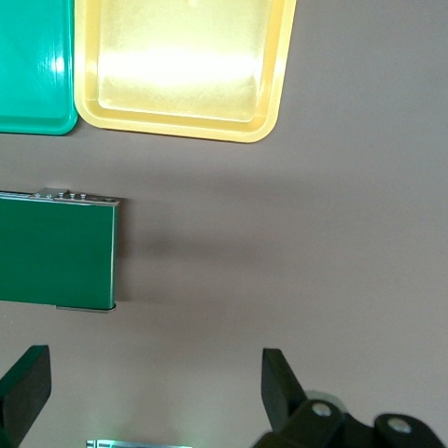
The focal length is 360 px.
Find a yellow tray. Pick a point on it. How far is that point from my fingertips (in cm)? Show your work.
Where the fingertips would meet: at (159, 357), depth ≈ 16.4 cm
Yellow tray: at (174, 67), depth ≈ 47.6 cm
Ahead = object depth - fingertip depth = 47.6 - 16.4 = 31.2 cm
Right of the fingertips ≈ -0.2 cm
Down from the fingertips ≈ -26.9 cm
Total distance = sqrt(ahead^2 + right^2 + down^2) = sqrt(31.2^2 + (-0.2)^2 + (-26.9)^2) = 41.2 cm
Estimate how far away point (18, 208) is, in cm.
46.7
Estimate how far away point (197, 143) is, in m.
0.506
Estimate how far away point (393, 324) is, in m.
0.582
